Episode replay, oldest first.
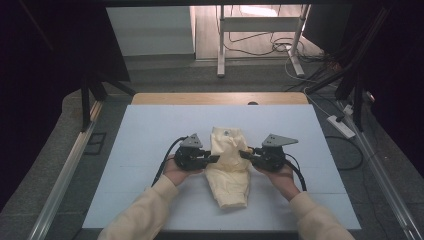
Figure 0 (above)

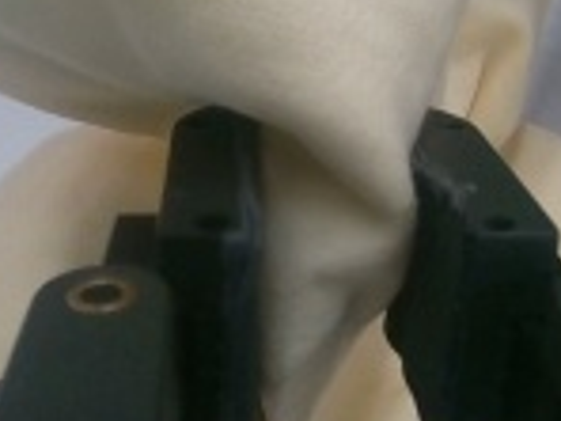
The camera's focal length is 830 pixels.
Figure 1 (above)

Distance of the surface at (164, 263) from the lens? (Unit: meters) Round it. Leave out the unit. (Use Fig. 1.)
0.08
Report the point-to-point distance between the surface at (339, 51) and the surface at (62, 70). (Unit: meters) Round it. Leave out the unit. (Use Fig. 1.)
0.04
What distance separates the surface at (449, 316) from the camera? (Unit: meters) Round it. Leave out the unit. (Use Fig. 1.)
0.08
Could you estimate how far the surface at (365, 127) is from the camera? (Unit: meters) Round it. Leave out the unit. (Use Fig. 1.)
0.09
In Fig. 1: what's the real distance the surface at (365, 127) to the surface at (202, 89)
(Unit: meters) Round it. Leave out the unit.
0.02
